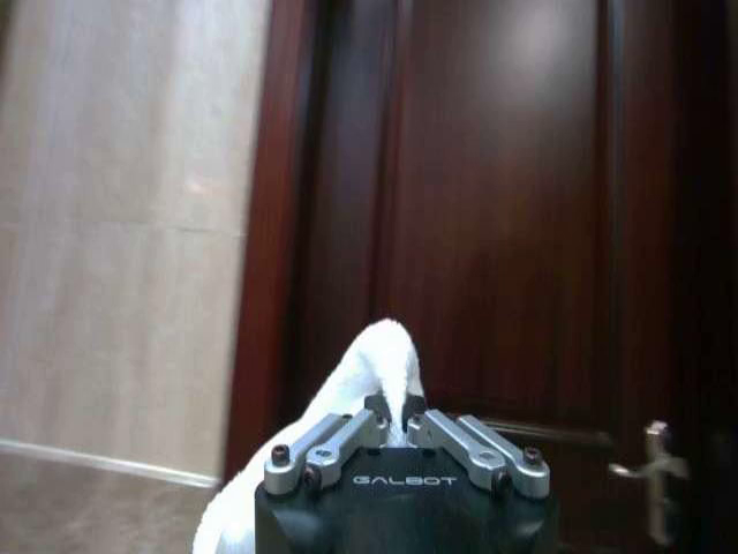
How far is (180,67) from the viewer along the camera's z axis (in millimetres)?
697

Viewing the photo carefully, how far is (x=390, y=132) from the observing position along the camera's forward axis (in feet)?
2.422

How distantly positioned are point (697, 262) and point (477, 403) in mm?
411

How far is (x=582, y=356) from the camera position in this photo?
64.8 centimetres

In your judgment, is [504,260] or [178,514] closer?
[178,514]

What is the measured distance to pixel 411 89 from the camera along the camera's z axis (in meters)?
0.743

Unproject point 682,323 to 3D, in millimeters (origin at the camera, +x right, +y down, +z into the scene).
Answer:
(523, 53, 628)

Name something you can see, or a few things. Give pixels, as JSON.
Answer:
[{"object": "towel", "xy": [375, 364]}]

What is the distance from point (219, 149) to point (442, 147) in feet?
1.346

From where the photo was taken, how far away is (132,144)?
0.690 metres

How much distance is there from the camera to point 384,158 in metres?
0.736

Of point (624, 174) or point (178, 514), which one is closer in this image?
point (178, 514)

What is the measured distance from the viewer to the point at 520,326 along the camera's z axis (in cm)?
66.8

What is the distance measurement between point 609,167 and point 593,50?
0.176 metres

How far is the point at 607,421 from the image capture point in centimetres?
63.0

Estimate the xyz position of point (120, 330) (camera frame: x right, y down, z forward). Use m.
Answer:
(-0.433, 0.063, 0.649)

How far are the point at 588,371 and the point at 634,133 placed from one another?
1.092 ft
